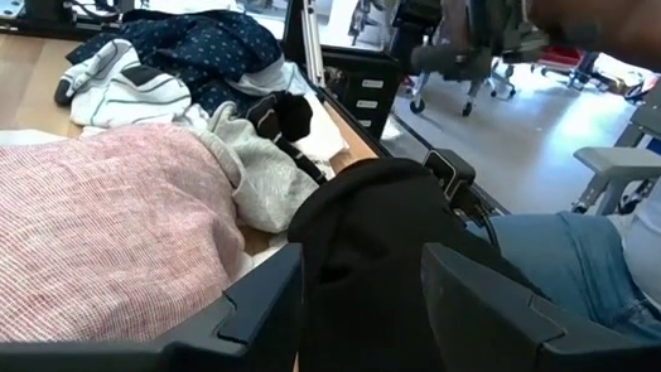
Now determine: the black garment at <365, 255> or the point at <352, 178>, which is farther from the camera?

The point at <352, 178>.

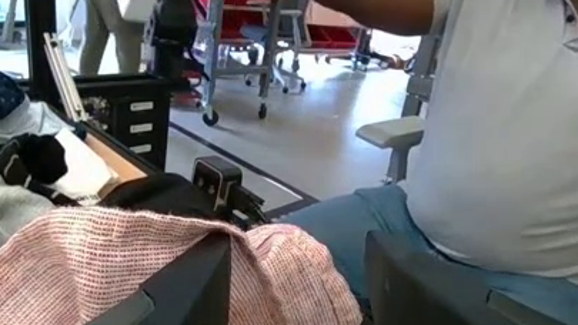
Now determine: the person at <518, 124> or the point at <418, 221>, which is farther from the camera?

The point at <418, 221>.

